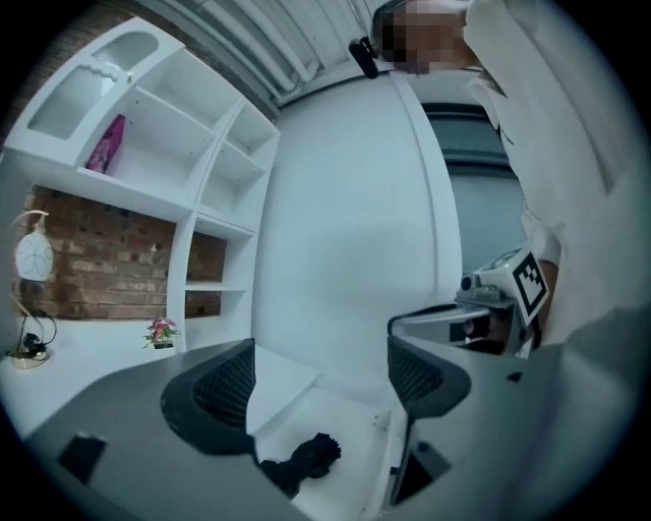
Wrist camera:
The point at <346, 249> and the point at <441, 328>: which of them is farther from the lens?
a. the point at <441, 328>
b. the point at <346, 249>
b
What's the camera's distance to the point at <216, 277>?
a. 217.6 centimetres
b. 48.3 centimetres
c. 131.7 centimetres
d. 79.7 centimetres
d
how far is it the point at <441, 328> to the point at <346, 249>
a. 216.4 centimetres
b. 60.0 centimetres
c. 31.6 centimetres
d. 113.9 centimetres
b
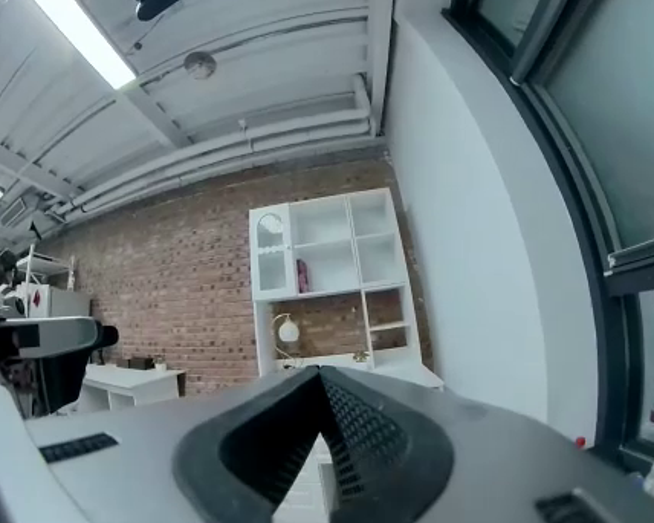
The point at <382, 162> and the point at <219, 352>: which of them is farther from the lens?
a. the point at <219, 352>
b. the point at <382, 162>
b
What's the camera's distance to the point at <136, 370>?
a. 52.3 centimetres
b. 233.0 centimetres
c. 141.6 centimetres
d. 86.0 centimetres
c
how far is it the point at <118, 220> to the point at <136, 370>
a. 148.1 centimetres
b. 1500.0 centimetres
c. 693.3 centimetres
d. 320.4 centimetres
a
